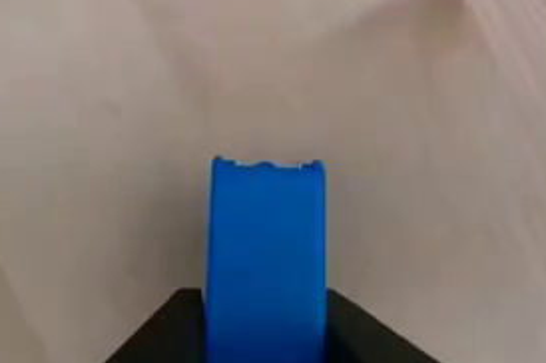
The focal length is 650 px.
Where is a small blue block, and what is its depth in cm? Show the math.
Pixel: (268, 230)
Edge pixels: (208, 287), (325, 287)
Size in the image = 325 − 208 = 117 px
Physical size ≈ 1.6 cm
Distance = focal length × physical size / size in the image = 650 × 1.6 / 117 = 8.9 cm
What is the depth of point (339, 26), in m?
0.109
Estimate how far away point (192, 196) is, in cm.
11.5
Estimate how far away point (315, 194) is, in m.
0.090
